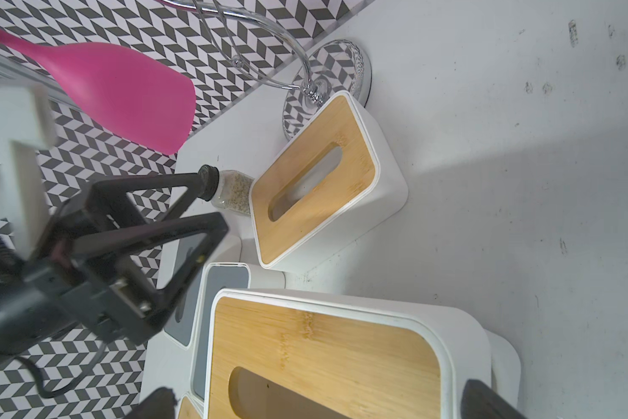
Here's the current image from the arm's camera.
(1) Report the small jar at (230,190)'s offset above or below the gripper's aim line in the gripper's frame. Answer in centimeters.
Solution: The TCP, moving up or down in the gripper's own frame to center on the small jar at (230,190), needs to go 3 cm down.
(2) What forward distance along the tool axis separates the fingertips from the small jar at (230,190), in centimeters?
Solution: The gripper's remaining advance to be level with the small jar at (230,190) is 30 cm.
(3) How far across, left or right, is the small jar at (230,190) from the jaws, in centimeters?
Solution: Compared with the fingertips, the small jar at (230,190) sits off to the side by 9 cm to the left.
